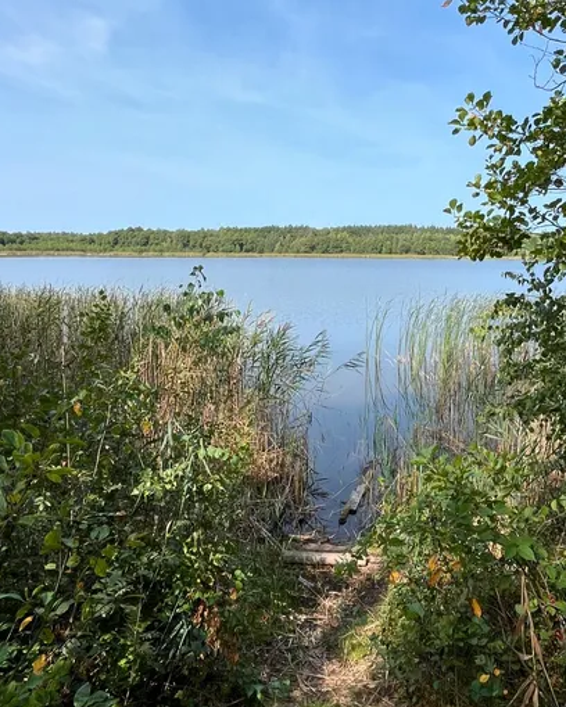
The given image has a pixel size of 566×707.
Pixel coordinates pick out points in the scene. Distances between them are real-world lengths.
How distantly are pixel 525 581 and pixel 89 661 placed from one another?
120 centimetres

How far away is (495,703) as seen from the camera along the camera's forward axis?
1.53 meters

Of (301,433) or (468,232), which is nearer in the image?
(468,232)

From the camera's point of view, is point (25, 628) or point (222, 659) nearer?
point (25, 628)

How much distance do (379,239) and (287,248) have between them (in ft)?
27.3

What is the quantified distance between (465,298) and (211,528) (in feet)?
21.5

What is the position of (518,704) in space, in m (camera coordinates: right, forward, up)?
(0.67, 1.55, -0.99)

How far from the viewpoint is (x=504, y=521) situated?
191cm

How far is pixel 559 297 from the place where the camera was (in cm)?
192

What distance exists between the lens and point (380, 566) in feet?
10.7

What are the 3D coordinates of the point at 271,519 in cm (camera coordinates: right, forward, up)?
(-7, 430, -125)

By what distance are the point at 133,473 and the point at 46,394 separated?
44 cm

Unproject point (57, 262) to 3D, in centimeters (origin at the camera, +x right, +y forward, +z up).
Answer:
(-1294, 3301, 541)

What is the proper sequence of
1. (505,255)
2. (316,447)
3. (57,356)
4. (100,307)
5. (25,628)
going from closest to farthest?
(25,628), (505,255), (100,307), (57,356), (316,447)

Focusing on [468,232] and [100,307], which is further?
[100,307]

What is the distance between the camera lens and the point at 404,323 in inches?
320

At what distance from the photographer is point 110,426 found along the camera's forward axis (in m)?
2.19

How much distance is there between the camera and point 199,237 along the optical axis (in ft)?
131

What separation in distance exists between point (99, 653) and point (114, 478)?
65 centimetres

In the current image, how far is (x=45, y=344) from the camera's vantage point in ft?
17.0

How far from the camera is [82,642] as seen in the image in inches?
64.0

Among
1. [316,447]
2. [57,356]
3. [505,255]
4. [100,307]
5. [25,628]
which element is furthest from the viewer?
[316,447]

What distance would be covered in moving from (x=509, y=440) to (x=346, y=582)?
4.28ft
